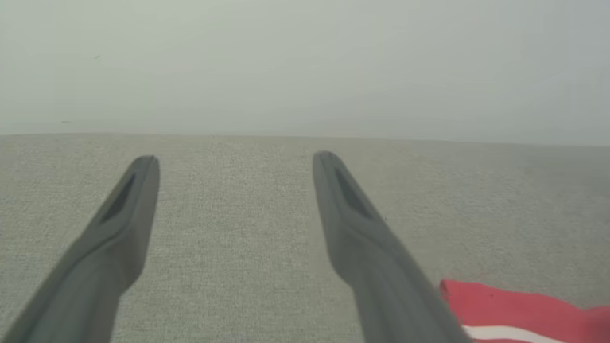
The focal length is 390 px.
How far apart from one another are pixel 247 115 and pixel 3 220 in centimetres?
39.0

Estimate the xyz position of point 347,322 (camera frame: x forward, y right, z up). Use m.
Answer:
(0.263, 0.026, -0.096)

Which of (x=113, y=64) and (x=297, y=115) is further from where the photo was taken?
(x=297, y=115)

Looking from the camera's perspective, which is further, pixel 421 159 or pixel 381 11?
pixel 381 11

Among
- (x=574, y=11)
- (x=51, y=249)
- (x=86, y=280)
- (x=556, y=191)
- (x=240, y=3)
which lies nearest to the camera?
(x=86, y=280)

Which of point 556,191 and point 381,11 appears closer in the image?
point 556,191

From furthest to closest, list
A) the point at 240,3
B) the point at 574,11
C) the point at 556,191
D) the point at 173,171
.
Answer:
the point at 574,11 → the point at 240,3 → the point at 556,191 → the point at 173,171

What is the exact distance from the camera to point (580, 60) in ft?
2.213

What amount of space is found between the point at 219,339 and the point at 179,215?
118 mm

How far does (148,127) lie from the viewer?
2.008 ft

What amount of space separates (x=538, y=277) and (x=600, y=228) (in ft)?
0.385

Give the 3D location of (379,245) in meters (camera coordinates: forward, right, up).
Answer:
(0.079, 0.014, -0.014)

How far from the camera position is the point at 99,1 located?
49.6cm

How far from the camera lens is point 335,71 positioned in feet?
1.994

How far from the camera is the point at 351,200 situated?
0.091 m

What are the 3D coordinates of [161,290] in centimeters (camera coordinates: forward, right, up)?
(26.1, -9.7, -8.1)

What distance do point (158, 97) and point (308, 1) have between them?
10.65 inches

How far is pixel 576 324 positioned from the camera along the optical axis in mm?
279

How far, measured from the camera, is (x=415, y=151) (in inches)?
19.07

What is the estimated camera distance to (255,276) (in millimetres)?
282

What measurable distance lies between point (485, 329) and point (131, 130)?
552 millimetres

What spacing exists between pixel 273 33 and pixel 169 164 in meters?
0.274

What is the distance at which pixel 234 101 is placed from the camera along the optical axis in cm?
60.9
